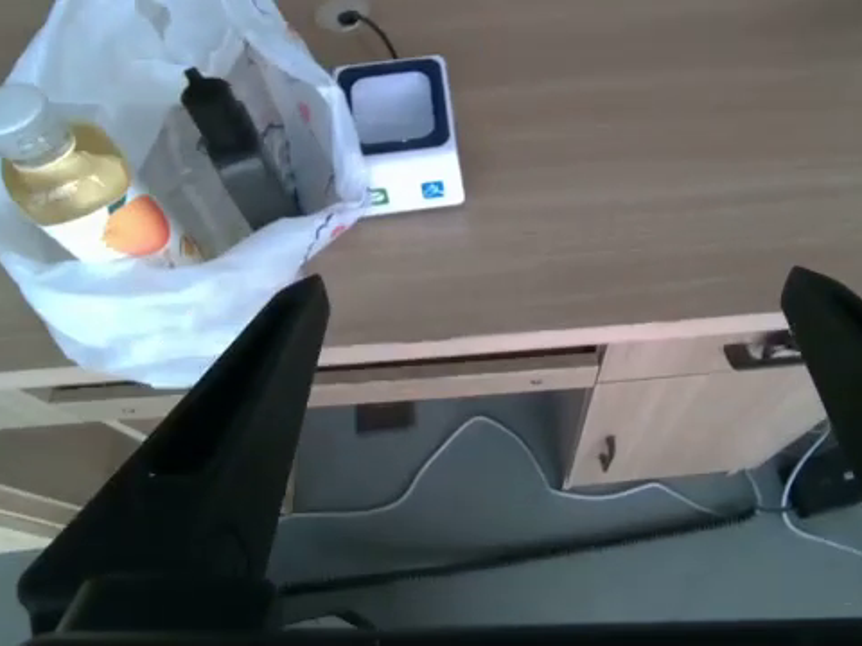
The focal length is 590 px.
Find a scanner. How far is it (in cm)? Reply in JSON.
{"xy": [397, 135], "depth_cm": 45.3}
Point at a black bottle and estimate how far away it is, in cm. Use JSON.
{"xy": [230, 144], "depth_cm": 38.8}
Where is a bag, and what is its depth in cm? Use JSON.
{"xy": [131, 289], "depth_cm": 36.9}
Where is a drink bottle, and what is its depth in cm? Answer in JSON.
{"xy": [60, 169], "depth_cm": 32.6}
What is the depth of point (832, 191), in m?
0.50
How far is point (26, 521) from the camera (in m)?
0.88
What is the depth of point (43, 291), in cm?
37.4
